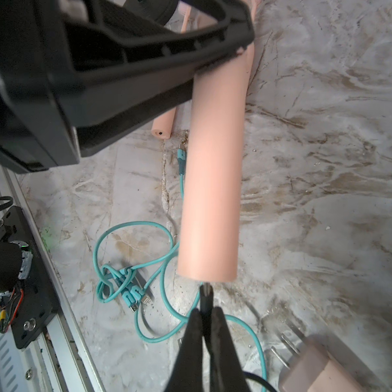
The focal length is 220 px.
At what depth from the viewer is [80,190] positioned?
1.101 ft

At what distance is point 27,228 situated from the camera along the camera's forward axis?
0.354 meters

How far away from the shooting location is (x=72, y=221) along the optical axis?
12.76 inches

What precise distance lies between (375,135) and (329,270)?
12.3 cm

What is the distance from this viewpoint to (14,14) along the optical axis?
0.146ft

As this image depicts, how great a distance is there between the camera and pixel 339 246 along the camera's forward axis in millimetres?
182

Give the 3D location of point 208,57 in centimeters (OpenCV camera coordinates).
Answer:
(0.5, -4.7, 8.0)

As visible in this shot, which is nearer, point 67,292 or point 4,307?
point 67,292

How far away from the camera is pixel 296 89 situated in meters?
0.237

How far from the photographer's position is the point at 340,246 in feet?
0.594

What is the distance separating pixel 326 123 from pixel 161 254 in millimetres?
217

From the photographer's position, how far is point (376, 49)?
21.4cm

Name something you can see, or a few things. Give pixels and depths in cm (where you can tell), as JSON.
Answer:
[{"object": "pink adapter", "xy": [315, 370], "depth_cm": 14.6}, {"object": "tangled teal cable", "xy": [156, 271]}]

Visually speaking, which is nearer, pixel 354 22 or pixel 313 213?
pixel 313 213

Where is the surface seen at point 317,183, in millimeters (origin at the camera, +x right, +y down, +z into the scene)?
(116, -11, 202)

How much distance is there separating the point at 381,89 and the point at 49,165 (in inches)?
10.83

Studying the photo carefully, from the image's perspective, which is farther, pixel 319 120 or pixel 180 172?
pixel 180 172

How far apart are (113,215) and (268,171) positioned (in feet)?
0.663
